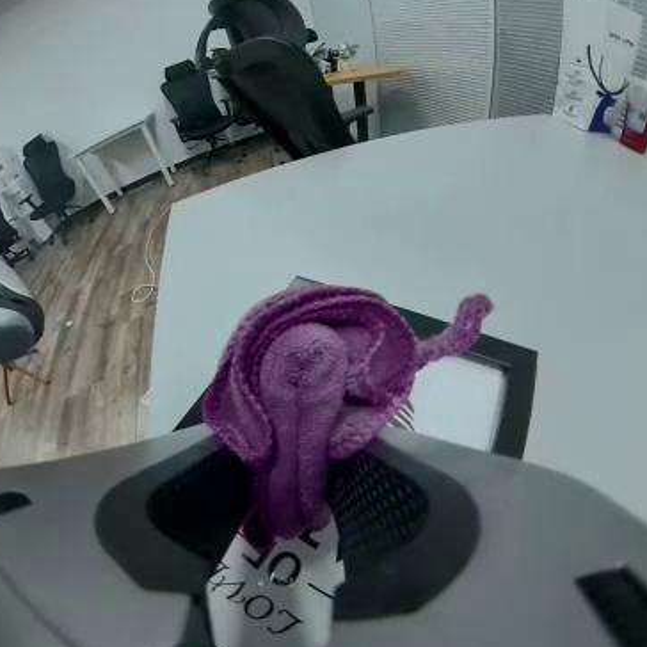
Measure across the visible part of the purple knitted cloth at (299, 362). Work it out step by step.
Actual size ≈ 5.7 cm
Opposite edges: (246, 318), (379, 428)
Size in the image = sqrt((379 - 246)^2 + (428 - 318)^2) = 173 px
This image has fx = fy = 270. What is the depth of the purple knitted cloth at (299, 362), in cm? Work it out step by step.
Distance from the camera = focal length * actual size / size in the image = 270 * 5.7 / 173 = 8.9 cm
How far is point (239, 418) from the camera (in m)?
0.083
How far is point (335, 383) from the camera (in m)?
0.082
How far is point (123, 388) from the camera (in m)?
1.076
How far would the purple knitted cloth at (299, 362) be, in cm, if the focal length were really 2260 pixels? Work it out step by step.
Distance from the camera = focal length * actual size / size in the image = 2260 * 5.7 / 173 = 74.5 cm
